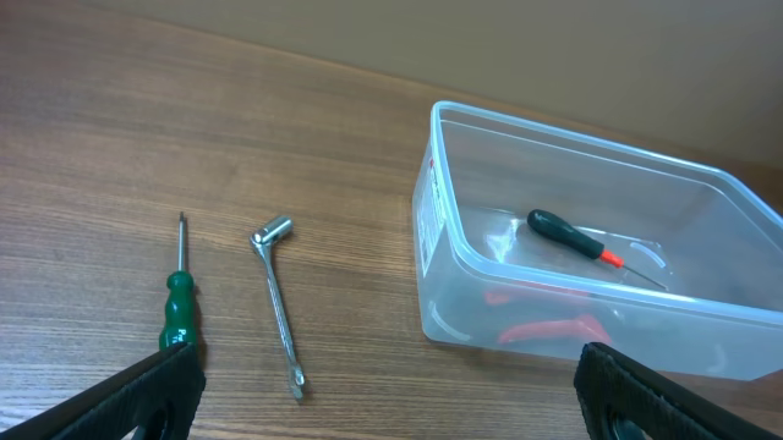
what's the side-to-side gap from the fingers to the metal wrench Answer: left by 4 inches
In which lateral direction, left or right, does the screwdriver located at (545, 221) sit relative to the gripper? Answer: right
What is the depth value of the screwdriver located at (545, 221)? Answer: 15 inches
how far forward must the claw go to be level with the metal wrench Answer: 7 inches
